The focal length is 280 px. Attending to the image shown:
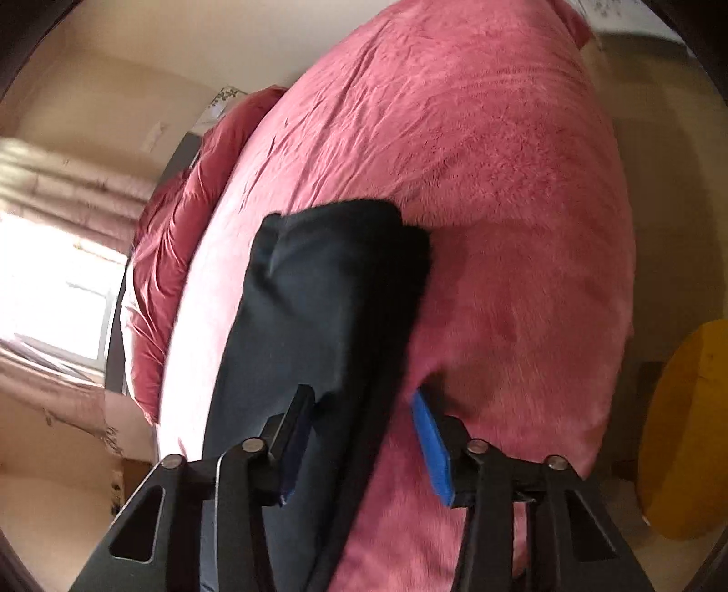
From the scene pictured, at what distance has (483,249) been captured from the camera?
0.383ft

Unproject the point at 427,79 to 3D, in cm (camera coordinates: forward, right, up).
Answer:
(19.7, 6.4, 23.3)

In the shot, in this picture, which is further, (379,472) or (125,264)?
(125,264)

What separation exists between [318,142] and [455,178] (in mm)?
253

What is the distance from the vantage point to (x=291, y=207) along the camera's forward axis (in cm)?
29.8

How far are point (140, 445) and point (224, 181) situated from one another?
188.4 centimetres

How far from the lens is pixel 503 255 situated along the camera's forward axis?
0.357 feet

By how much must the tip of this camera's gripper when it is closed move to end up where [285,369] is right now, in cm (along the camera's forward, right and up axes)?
(1.9, -4.2, 0.9)

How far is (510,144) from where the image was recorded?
4.61 inches

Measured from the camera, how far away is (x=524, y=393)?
8.7 centimetres

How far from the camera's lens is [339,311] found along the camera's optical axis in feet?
0.427

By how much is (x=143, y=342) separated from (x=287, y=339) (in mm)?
1119

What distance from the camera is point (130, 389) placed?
2.916ft

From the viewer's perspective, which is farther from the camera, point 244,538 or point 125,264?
point 125,264

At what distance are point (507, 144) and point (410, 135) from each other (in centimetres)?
9.1

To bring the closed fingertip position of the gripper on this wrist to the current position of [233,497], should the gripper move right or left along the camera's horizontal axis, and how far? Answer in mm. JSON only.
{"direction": "left", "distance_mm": 32}

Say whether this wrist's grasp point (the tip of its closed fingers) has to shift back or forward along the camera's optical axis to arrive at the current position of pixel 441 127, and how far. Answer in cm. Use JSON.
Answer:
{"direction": "forward", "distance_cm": 3.3}

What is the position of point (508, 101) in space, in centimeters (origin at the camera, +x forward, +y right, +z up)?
(12.3, 9.5, 14.1)

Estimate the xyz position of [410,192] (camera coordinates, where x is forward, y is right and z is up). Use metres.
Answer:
(0.165, 0.031, 0.080)

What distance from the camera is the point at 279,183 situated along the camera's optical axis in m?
0.367

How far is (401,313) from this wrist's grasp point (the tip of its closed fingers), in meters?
0.043

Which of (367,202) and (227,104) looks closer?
(367,202)

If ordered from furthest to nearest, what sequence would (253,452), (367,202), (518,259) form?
(367,202), (518,259), (253,452)

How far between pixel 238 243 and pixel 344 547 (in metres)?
0.439

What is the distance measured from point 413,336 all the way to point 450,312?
0.021m

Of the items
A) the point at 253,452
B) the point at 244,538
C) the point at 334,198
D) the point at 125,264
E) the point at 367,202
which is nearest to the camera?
the point at 244,538

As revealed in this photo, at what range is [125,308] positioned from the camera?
0.959m
